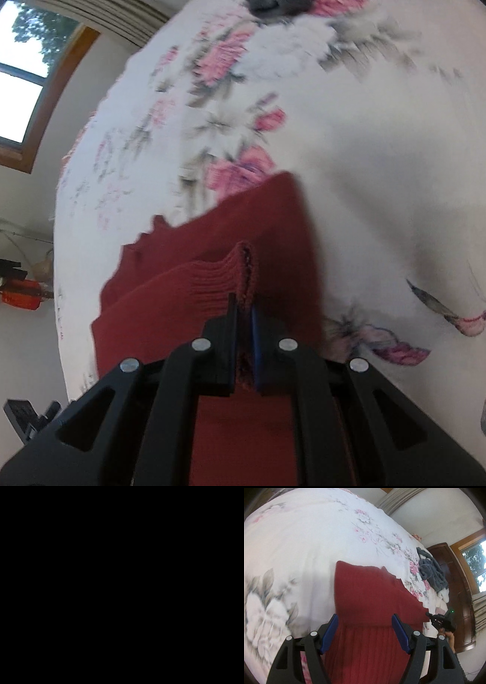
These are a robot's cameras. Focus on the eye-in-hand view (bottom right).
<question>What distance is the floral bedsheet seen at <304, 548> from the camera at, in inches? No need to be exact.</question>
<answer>8in</answer>
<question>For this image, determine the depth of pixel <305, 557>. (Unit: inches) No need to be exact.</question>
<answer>7in</answer>
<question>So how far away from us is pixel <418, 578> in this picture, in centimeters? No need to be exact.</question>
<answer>60cm</answer>
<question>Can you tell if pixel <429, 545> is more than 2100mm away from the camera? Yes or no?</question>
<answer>no</answer>
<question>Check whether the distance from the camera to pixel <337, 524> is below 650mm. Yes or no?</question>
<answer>yes</answer>
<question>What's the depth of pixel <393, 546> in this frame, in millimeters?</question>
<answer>585mm</answer>
